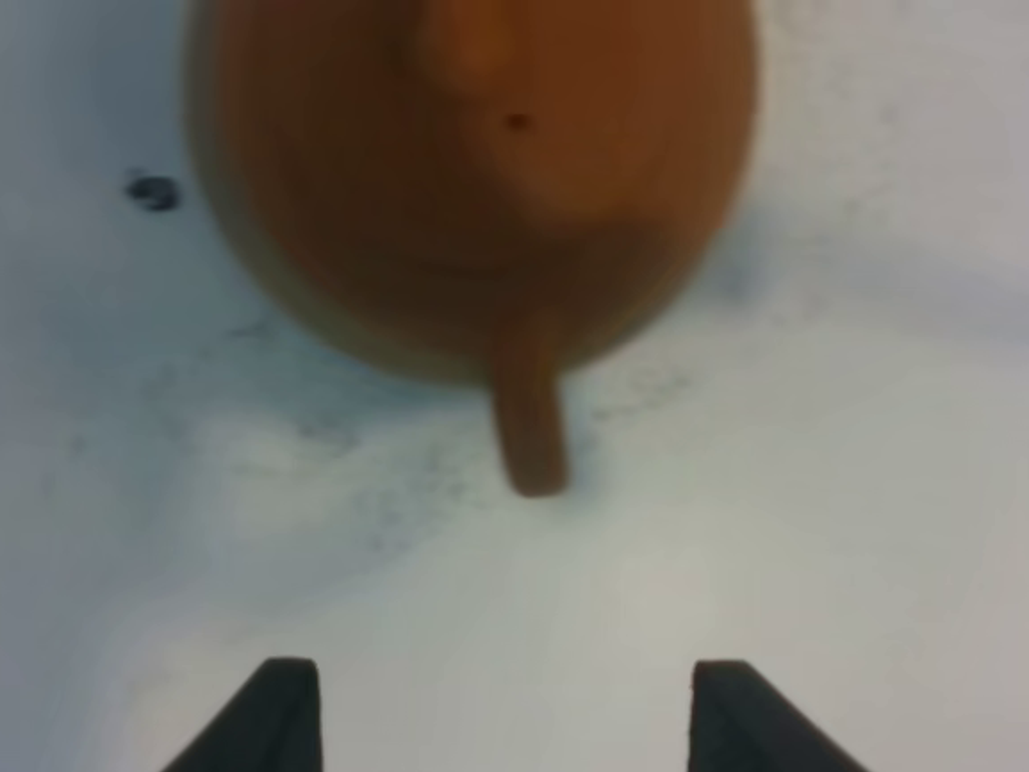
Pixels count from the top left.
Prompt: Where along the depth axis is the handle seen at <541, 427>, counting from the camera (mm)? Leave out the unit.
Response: 229

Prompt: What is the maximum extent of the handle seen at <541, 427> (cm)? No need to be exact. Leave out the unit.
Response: 4

